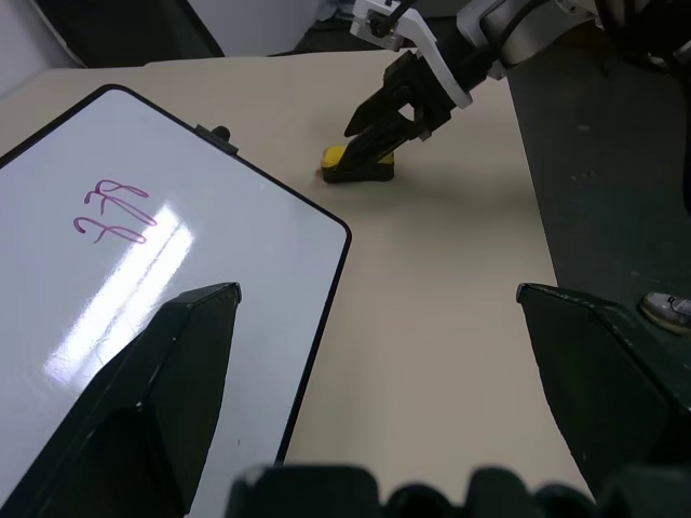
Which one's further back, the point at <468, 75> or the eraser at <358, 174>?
eraser at <358, 174>

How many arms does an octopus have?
Eight arms

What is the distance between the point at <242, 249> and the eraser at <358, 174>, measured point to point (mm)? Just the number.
161

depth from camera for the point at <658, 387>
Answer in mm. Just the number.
60

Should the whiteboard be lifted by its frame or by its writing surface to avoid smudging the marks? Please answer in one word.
Frame

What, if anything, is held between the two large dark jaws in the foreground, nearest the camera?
Nothing

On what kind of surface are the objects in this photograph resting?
They are resting on a smooth, beige tabletop.

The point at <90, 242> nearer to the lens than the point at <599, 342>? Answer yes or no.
No

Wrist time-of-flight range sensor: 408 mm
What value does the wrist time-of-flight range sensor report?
408 mm

